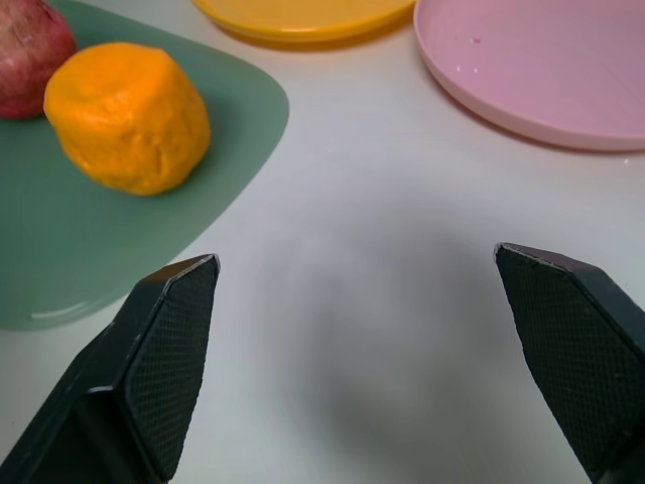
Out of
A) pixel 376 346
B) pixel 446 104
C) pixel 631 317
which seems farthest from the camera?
pixel 446 104

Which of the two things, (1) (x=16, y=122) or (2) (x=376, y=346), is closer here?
(2) (x=376, y=346)

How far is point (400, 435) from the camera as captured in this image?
0.451ft

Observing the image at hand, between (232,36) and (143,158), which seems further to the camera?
(232,36)

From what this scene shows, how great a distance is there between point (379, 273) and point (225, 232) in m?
0.078

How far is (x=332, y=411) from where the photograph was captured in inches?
5.76

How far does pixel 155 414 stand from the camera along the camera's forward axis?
0.064 m

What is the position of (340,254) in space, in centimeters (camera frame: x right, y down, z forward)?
(1.1, 0.6, 18.5)

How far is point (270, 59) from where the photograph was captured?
272mm

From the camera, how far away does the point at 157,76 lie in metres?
0.175

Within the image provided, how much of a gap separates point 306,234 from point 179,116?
80mm

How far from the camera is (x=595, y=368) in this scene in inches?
2.59

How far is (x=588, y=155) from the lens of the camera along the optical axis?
208 millimetres

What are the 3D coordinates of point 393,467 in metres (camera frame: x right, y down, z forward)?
(0.026, 0.076, 0.132)

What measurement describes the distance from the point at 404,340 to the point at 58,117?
0.171 meters

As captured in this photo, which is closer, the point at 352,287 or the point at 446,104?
the point at 352,287

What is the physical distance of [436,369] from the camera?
146 mm

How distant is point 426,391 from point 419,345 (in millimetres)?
18

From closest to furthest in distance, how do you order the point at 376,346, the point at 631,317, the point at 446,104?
the point at 631,317
the point at 376,346
the point at 446,104

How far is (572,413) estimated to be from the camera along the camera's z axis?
71 mm

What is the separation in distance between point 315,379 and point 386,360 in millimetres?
28

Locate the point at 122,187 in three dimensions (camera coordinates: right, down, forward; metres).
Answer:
(-0.092, -0.026, 0.187)

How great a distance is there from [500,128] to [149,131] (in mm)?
183
